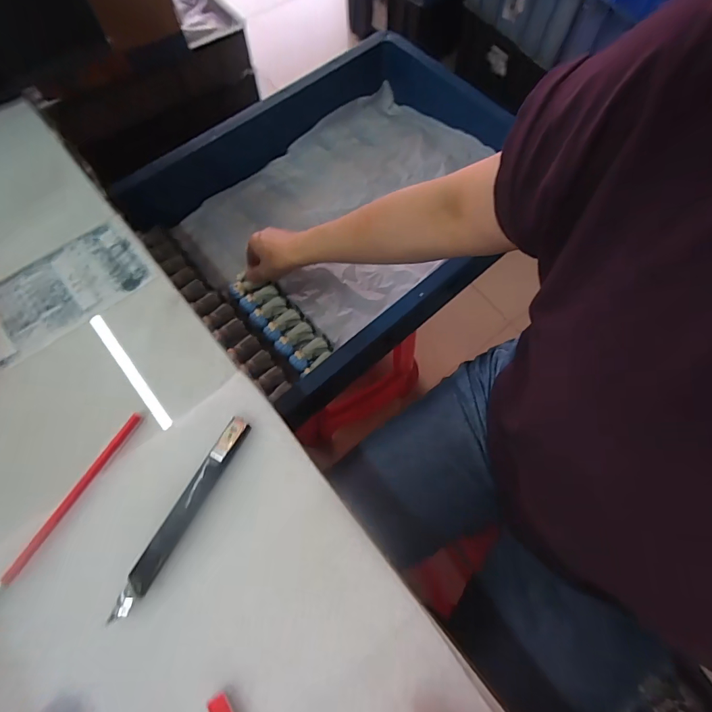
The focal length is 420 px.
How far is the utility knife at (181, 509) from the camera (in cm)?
27.4
